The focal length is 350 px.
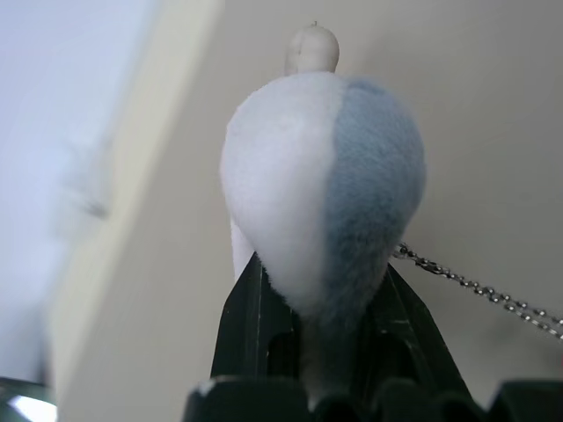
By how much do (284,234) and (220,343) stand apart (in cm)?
2.2

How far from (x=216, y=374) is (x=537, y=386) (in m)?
0.052

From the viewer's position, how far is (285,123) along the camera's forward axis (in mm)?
60

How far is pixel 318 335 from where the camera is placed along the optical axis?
65mm

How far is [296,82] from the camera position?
6.6cm

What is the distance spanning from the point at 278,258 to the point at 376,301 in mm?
21

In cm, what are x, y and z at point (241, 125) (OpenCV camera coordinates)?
(-0.8, -1.7, 6.7)

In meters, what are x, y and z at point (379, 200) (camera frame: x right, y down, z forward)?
(0.017, -0.002, 0.059)

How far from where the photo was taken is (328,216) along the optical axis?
59 millimetres

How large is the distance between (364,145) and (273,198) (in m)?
0.018

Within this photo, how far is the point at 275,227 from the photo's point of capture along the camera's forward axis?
60 mm

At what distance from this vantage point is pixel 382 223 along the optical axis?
0.060m

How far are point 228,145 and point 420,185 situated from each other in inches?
1.46

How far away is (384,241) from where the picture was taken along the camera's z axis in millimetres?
62

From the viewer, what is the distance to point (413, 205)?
6.3 centimetres

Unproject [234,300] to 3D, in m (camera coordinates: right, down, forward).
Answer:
(-0.009, 0.017, 0.066)

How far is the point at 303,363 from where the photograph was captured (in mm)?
67

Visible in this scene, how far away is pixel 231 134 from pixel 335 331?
0.141ft
